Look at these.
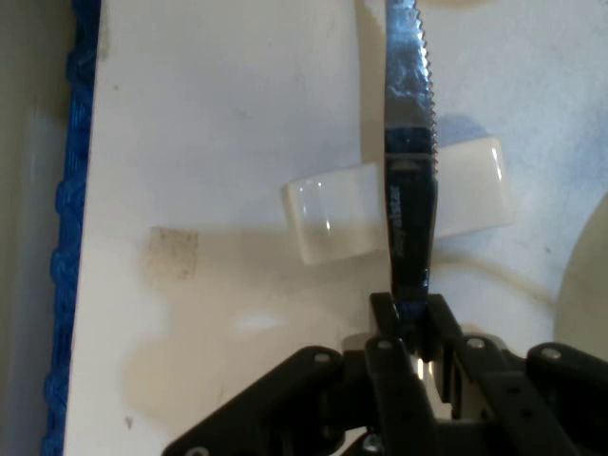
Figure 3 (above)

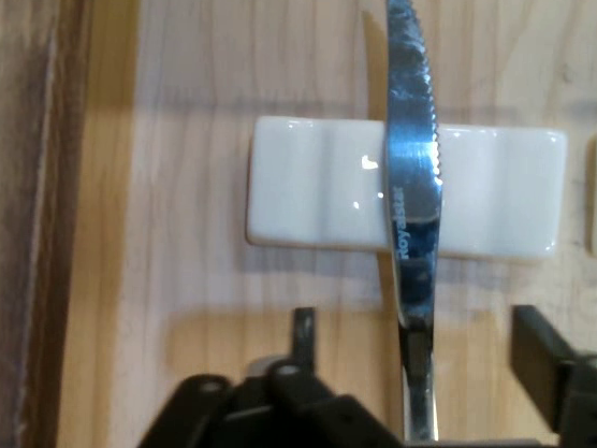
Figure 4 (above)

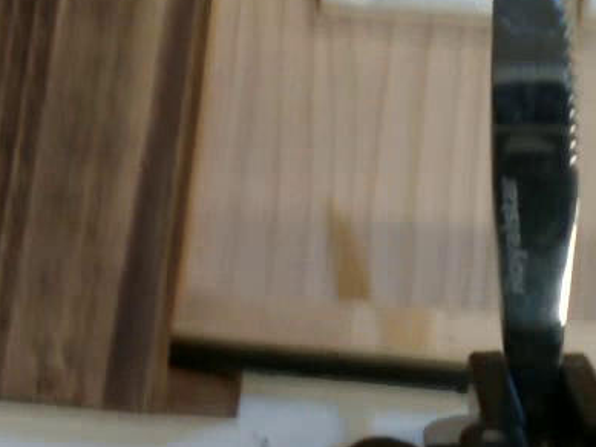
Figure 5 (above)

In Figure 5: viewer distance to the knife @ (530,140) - 0.159 m
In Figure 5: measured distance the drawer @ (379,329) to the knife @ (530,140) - 0.184 m
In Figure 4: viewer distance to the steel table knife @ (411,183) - 0.216 m
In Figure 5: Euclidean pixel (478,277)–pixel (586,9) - 0.128 m
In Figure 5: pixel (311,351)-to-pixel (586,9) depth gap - 0.065 m
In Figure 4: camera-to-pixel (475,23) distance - 0.241 m
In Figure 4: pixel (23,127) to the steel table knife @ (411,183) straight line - 0.124 m
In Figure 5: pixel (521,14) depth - 0.160 m
